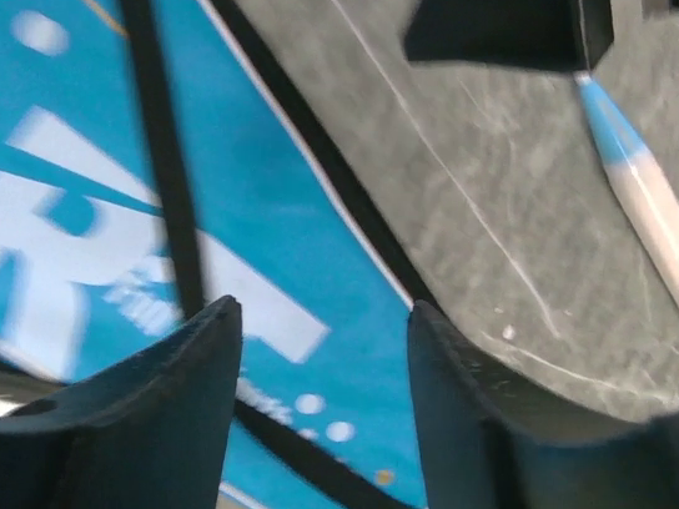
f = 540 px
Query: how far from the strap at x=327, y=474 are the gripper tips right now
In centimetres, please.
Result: I'd put it at 18.3 cm.
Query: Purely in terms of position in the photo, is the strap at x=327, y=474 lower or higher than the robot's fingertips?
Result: In the photo, the strap at x=327, y=474 appears lower than the robot's fingertips.
